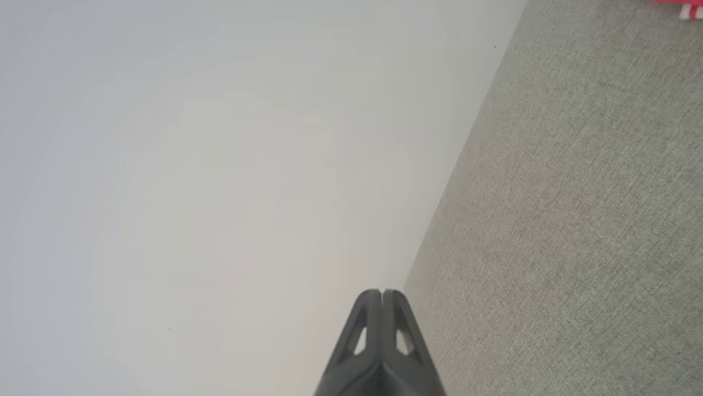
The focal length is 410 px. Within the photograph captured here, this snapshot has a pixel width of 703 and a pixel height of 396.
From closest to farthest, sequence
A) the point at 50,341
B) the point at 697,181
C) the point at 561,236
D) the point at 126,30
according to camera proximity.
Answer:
the point at 697,181
the point at 561,236
the point at 126,30
the point at 50,341

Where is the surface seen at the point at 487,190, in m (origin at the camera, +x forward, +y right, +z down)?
(0.301, 0.103, -0.005)

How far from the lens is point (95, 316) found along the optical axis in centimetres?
63.2

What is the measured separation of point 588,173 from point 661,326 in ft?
0.271

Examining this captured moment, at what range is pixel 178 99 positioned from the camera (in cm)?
52.1

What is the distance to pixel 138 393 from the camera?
70.5 centimetres

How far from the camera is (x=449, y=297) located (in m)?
0.314

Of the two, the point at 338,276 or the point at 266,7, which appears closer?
the point at 266,7

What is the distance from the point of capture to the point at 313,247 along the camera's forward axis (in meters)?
0.629

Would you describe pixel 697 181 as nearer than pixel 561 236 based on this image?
Yes

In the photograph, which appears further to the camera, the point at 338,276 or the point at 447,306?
the point at 338,276

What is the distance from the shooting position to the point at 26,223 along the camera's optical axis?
558 mm

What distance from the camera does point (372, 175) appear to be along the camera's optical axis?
597mm

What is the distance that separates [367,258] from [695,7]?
0.536m

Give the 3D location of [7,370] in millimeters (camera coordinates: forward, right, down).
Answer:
(652, -558, 280)

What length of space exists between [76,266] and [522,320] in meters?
0.620

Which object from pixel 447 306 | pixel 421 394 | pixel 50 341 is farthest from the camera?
pixel 50 341

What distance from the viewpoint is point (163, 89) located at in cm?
51.2

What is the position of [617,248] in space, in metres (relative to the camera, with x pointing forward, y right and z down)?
(0.167, 0.116, 0.022)

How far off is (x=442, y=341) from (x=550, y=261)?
0.424 ft

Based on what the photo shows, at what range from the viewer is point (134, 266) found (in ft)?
1.995

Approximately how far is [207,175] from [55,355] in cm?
40.4

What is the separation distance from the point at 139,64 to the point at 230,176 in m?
0.168
